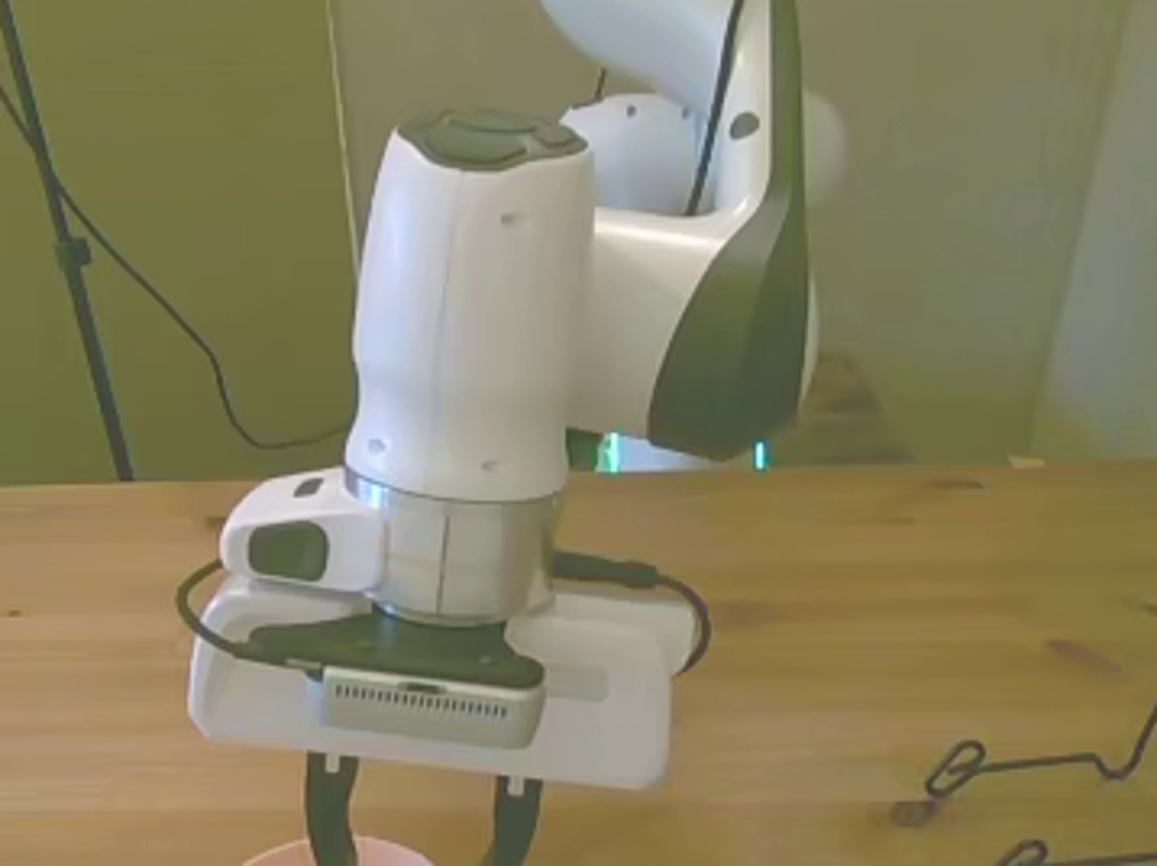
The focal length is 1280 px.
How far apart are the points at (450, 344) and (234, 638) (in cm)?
15.6
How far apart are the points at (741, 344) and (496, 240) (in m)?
0.12
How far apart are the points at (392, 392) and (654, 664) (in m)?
0.15
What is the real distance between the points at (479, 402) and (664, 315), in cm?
9.9
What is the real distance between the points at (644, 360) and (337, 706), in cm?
18.7
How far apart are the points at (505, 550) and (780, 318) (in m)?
0.14
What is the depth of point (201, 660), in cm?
51.5
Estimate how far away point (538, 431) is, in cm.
46.9
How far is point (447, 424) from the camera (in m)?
0.46
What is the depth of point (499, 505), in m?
0.47
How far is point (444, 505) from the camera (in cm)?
46.3
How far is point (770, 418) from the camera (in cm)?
52.4
